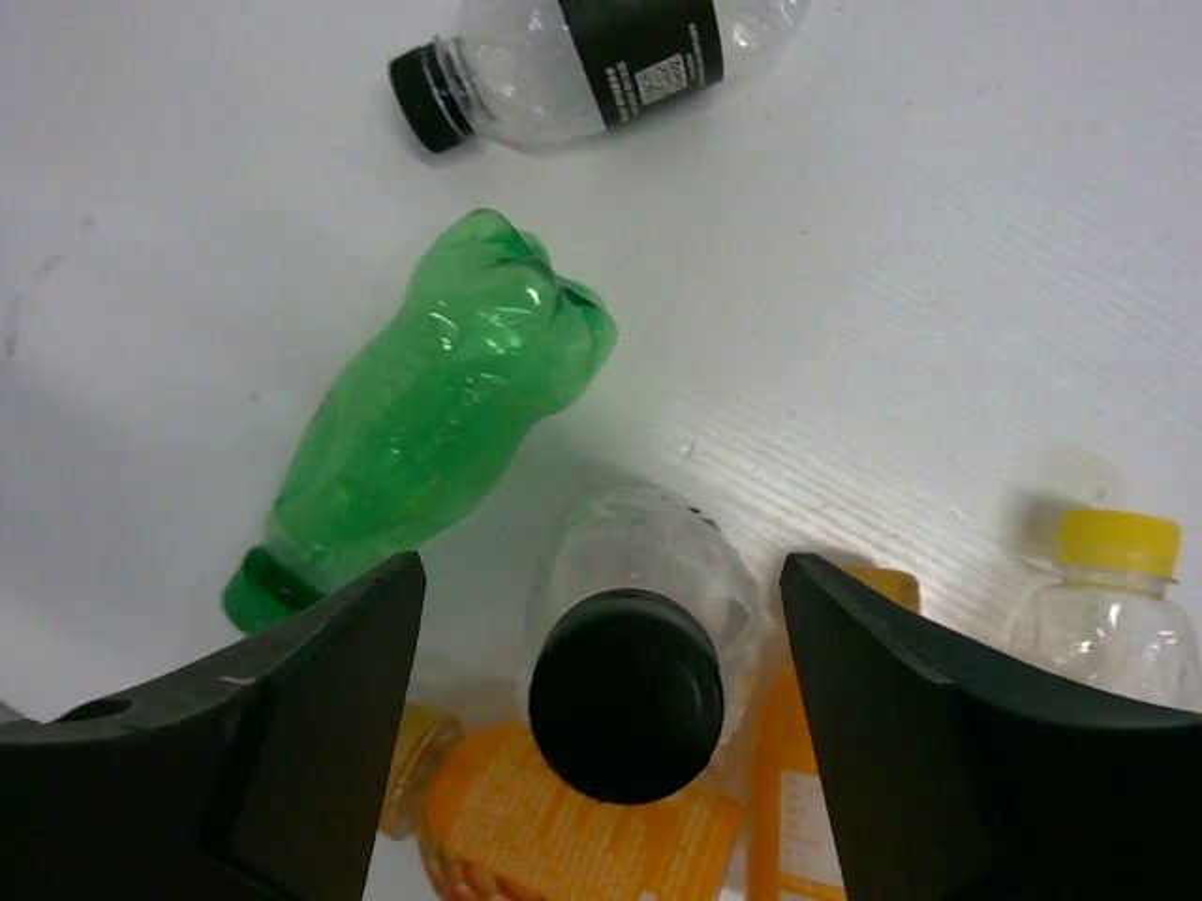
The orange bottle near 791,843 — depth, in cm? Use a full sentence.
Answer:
The orange bottle near 791,843 lies at roughly 19.8 cm from the camera.
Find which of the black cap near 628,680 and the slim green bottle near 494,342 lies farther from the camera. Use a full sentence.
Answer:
Comparing the slim green bottle near 494,342 and the black cap near 628,680, the more distant object is the slim green bottle.
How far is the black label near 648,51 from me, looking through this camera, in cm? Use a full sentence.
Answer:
Looking through the camera, the black label near 648,51 is about 21.7 cm away.
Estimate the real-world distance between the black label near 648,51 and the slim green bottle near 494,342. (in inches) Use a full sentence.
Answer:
The distance separating the black label near 648,51 and the slim green bottle near 494,342 is roughly 3.9 in.
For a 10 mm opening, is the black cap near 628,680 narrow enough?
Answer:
no
